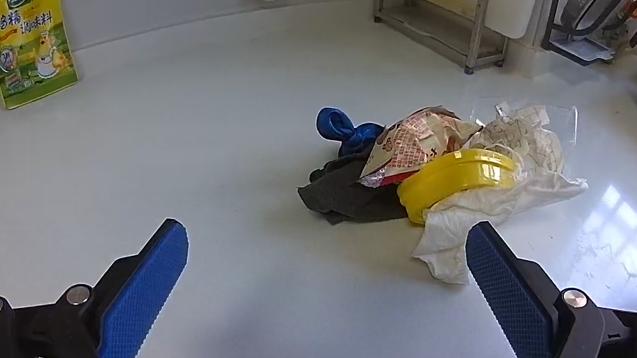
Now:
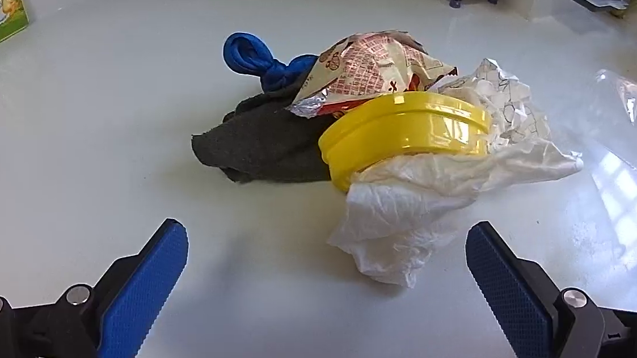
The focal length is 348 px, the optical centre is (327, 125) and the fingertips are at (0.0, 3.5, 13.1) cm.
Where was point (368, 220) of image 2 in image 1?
[441, 235]
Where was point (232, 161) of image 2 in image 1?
[335, 206]
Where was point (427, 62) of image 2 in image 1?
[459, 125]
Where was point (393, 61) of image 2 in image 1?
[432, 132]
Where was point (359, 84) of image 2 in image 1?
[408, 158]
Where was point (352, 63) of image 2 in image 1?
[401, 143]
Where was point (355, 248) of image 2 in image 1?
[431, 257]
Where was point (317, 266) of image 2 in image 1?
[394, 280]
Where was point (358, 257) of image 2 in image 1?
[432, 264]
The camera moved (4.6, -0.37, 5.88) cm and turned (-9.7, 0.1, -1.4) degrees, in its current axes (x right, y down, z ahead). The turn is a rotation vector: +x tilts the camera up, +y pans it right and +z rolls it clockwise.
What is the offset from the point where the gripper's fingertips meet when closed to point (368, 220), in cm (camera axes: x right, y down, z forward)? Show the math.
In image 1: (441, 235)
Lens distortion: too large to triangulate
Depth by eye ≈ 12.9 cm
Right of the camera = (x - centre x) * depth / focal length = (368 - 327) * 12.9 / 348 = 1.5 cm
Down from the camera = (y - centre y) * depth / focal length = (220 - 125) * 12.9 / 348 = 3.5 cm
Offset = (right, down, depth) - fingertips = (1.5, 3.5, 12.9) - (0.0, 3.5, 13.1) = (1.5, 0.0, -0.2) cm
Between the fingers? yes
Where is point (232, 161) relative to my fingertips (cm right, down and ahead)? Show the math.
In image 1: (335, 206)
Lens distortion: small
With the camera's turn undone = (335, 206) rotated by (9.7, -0.1, 1.4) degrees = (333, 146)
Parallax in x = 333 - 232 = 101 px
Pixels from centre = 333 - 327 = 6 px
Depth = (focal length * move right - pixels from centre * move ahead) / parallax = (348 * 4.6 - 6 * 5.88) / 101 = (1600.8 - 35.28) / 101 = 1565.52 / 101 = 15.5 cm
Right of the camera = (x - centre x) * depth / focal length = (232 - 327) * 15.5 / 348 = -4.2 cm
Down from the camera = (y - centre y) * depth / focal length = (161 - 125) * 15.5 / 348 = 1.6 cm
Offset = (right, down, depth) - fingertips = (-4.2, 1.6, 15.5) - (0.0, 3.5, 13.1) = (-4.2, -1.9, 2.4) cm
Between the fingers? no
